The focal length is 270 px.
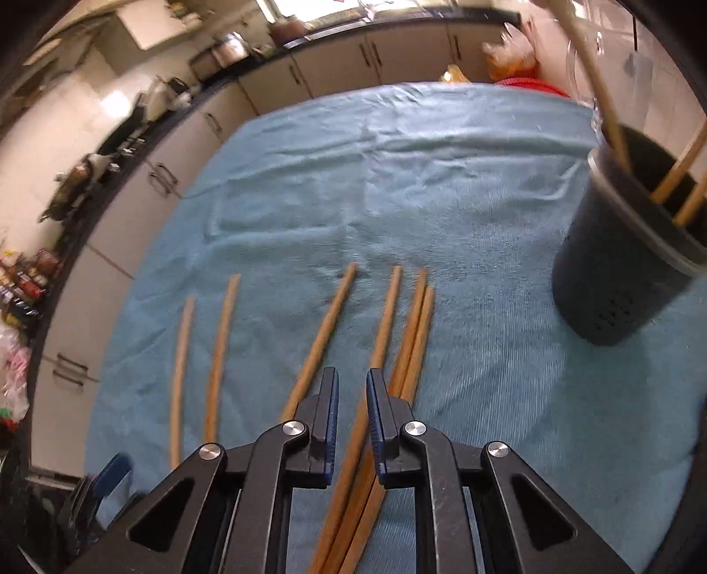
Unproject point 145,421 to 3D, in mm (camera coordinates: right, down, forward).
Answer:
(-184, 105, 178)

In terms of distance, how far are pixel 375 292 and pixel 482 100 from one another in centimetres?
31.6

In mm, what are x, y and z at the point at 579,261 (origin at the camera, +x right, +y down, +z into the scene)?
(115, -22, 97)

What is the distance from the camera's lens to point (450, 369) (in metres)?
0.136

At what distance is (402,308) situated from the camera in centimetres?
15.9

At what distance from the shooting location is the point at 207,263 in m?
0.239

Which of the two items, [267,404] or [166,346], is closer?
[267,404]

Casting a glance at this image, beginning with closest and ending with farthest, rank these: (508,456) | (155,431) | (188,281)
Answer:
1. (508,456)
2. (155,431)
3. (188,281)

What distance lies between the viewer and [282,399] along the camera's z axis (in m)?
0.156

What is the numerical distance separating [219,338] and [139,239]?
2.983 feet

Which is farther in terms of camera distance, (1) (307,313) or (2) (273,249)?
(2) (273,249)

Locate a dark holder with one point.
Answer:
(619, 274)

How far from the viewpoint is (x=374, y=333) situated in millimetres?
158

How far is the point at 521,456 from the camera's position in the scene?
0.102 m

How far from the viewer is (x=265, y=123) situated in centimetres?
38.4

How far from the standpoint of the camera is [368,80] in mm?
965

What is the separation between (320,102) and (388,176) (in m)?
0.279

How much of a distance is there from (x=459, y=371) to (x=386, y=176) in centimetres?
17.2
